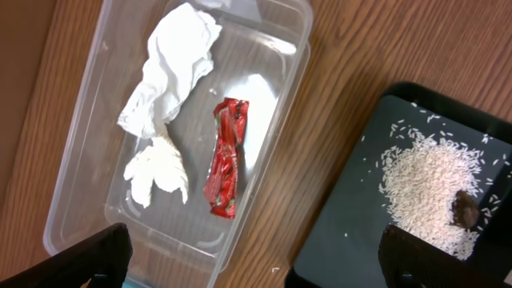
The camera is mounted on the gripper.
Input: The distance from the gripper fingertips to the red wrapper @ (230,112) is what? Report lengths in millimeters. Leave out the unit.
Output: 223
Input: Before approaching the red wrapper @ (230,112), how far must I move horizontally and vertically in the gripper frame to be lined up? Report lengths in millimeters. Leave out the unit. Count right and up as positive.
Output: [-29, -23]
